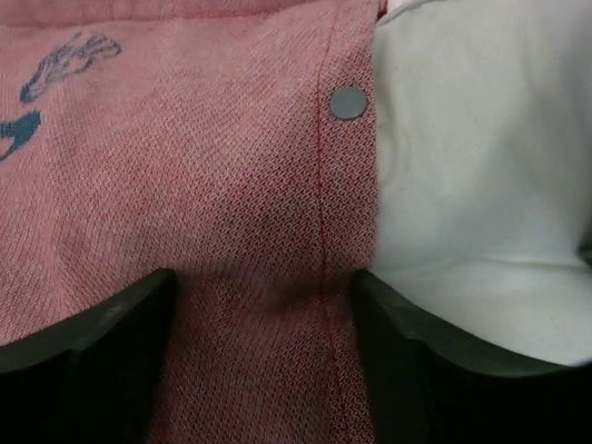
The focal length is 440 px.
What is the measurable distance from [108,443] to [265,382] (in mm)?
57

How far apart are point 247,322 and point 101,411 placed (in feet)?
0.20

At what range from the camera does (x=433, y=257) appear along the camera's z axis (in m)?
0.14

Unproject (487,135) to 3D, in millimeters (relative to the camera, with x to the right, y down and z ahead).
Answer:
(62, -28, 143)

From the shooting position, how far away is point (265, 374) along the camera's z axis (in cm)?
14.0

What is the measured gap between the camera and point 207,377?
140 millimetres

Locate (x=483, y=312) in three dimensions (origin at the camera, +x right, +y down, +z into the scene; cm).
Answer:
(5.9, 2.8, 13.8)

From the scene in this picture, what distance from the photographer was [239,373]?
140 millimetres

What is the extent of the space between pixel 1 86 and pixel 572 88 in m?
0.22

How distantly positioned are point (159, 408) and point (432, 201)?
0.11 meters

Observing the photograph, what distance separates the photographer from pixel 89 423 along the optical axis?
0.272 feet

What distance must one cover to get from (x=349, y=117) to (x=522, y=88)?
0.06m

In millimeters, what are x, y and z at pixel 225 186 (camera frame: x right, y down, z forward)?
(-23, -11, 139)

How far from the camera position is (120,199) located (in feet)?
0.48

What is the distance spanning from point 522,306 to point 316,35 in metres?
0.12

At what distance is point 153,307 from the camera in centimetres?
12.3

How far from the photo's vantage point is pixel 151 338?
0.12m

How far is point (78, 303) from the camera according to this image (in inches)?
5.62
